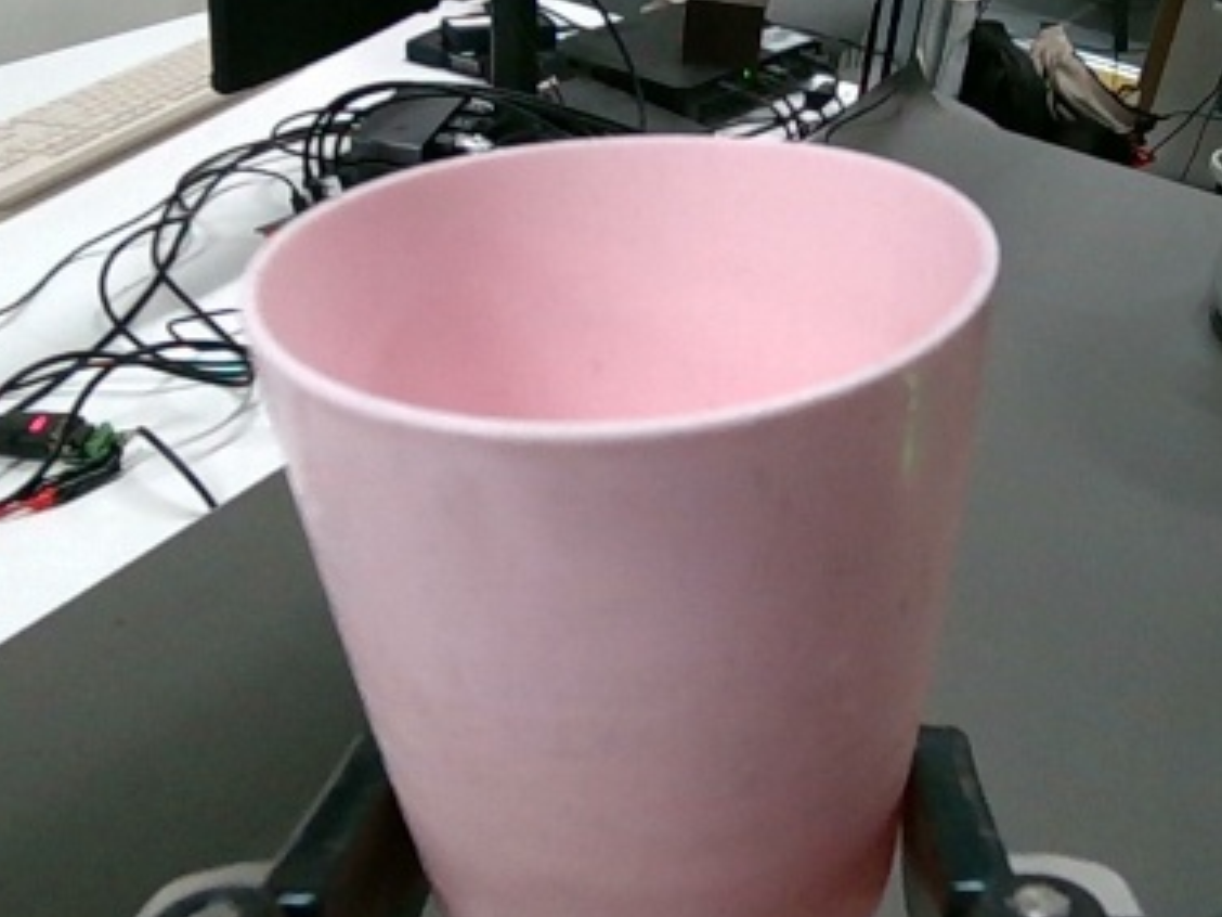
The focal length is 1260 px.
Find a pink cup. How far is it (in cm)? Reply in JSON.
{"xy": [557, 469], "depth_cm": 8.8}
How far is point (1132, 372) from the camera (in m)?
0.967
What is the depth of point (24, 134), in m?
1.089
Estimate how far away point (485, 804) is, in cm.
11.4
